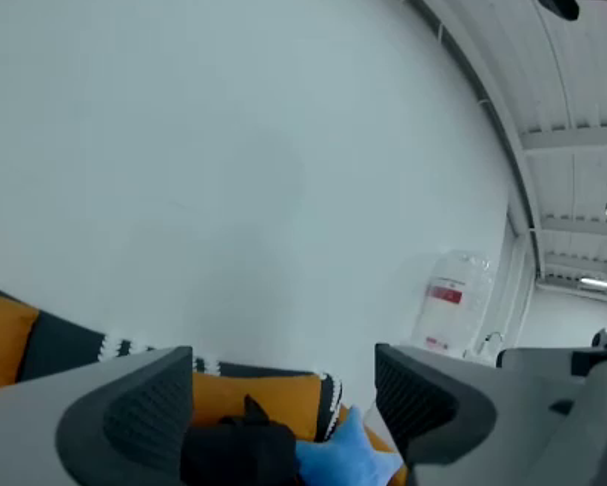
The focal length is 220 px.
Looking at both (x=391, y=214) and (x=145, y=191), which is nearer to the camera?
(x=145, y=191)

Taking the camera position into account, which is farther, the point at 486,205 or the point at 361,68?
the point at 486,205

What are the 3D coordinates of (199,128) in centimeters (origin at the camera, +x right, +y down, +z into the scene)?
(-26.3, -29.4, 49.5)

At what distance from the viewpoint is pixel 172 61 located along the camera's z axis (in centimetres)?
43.3

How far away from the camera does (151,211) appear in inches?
18.06

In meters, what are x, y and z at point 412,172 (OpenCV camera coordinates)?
(0.488, -0.311, 0.927)

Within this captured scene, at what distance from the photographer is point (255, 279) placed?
60.6cm

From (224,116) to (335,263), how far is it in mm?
558

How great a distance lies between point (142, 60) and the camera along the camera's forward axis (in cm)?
39.2

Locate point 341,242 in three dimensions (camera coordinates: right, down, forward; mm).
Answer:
(128, -2, 749)

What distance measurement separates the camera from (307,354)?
0.72 meters

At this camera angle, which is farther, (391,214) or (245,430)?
(391,214)

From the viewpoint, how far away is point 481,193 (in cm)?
140.4

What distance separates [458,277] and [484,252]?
3.047 feet

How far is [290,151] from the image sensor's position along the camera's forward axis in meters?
0.63

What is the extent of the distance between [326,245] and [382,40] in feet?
3.33

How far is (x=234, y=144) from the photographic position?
54.6 centimetres

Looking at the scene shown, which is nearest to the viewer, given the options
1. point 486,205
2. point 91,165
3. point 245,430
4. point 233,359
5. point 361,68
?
point 245,430

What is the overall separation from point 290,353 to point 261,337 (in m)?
0.13

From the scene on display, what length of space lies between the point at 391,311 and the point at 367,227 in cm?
40.6

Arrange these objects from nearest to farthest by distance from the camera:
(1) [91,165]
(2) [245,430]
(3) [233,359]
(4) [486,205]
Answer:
1. (2) [245,430]
2. (1) [91,165]
3. (3) [233,359]
4. (4) [486,205]

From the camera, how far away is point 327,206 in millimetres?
709

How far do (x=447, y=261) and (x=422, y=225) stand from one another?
0.23m
